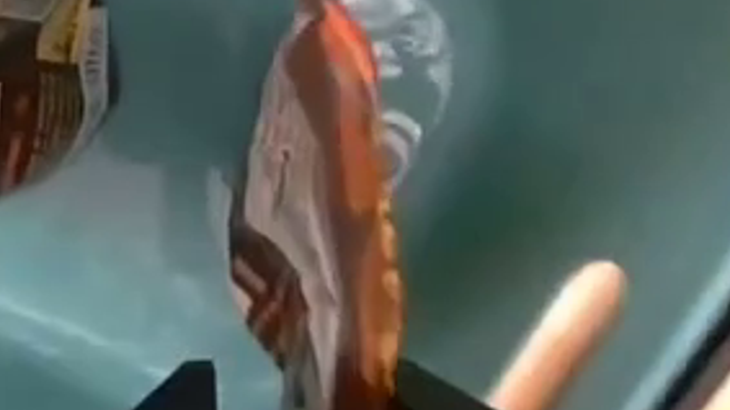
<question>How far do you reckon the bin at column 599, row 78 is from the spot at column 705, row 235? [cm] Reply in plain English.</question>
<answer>approx 3.8 cm</answer>
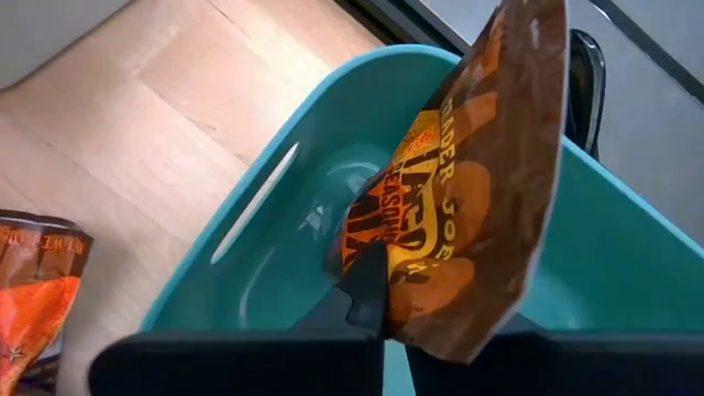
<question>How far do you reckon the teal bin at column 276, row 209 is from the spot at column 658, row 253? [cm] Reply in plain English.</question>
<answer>approx 16.4 cm</answer>
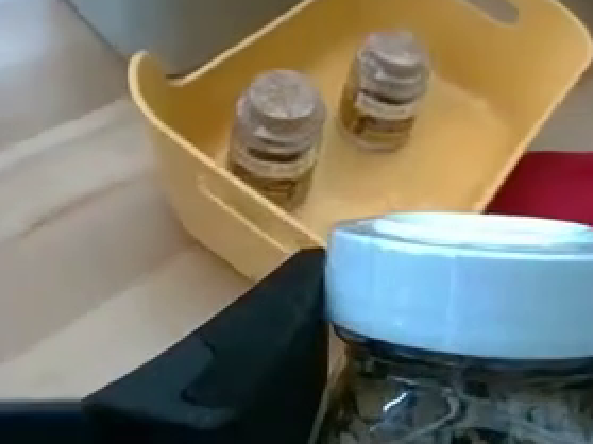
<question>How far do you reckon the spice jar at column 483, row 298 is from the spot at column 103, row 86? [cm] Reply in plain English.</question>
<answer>approx 33.0 cm</answer>
